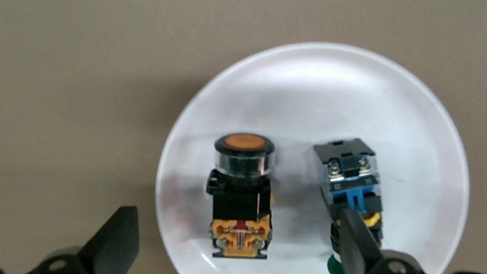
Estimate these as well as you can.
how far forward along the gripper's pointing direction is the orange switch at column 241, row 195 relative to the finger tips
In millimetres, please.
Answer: Roughly 24 mm
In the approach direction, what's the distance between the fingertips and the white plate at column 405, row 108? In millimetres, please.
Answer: Roughly 49 mm
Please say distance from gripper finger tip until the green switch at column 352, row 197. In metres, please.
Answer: Roughly 0.063 m
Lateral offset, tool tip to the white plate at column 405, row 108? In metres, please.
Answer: 0.096 m right
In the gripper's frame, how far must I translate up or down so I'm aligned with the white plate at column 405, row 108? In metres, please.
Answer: 0.044 m up
